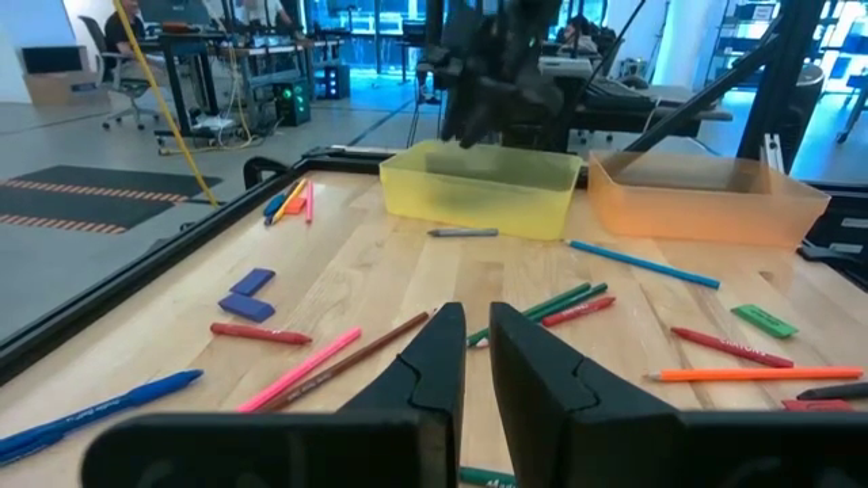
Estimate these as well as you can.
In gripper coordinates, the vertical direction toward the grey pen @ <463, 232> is down.
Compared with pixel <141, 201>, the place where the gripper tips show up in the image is lower.
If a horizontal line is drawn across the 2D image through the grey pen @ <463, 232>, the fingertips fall below it.
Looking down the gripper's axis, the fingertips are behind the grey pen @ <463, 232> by 43 centimetres.
